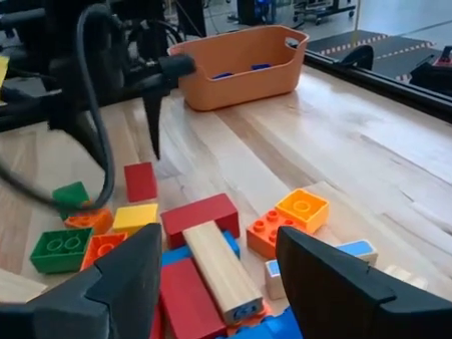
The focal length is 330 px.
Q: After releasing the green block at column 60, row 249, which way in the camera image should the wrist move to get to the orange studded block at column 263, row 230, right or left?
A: right
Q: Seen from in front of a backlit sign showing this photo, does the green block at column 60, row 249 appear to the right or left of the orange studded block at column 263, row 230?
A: left
